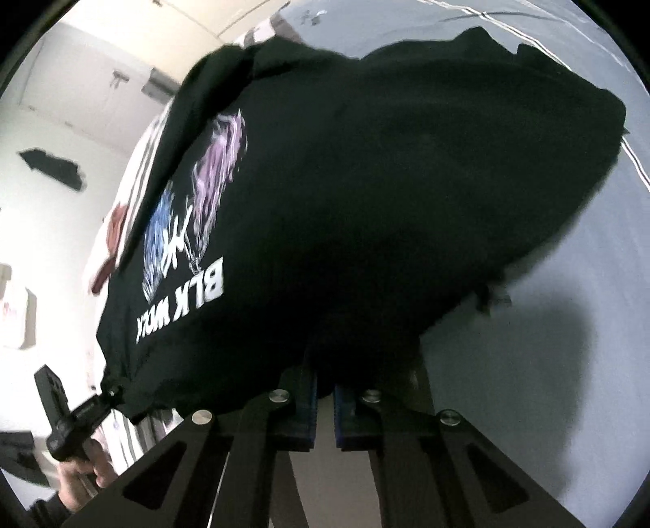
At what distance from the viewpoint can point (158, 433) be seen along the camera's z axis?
200 mm

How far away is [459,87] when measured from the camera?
0.350 feet

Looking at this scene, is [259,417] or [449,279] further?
[449,279]

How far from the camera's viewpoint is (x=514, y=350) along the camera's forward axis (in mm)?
86

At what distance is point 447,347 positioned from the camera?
10.4 centimetres

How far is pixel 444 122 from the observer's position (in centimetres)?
10.9

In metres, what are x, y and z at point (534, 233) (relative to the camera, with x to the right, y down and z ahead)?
(0.097, -0.023, 0.085)

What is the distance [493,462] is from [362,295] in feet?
0.289

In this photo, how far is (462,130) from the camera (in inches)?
4.10

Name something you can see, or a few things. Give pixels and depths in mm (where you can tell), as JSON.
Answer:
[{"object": "shirt", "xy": [386, 195], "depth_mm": 114}, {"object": "plain grey sheet", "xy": [548, 365]}]

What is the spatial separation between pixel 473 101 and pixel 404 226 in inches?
3.87

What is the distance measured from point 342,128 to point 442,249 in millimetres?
100

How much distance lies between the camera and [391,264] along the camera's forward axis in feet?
0.360

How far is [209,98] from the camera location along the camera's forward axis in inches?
10.16

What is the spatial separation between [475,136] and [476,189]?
3.6 cm

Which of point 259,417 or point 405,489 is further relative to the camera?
point 259,417

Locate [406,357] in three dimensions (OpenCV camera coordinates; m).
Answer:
(0.038, 0.035, 0.110)
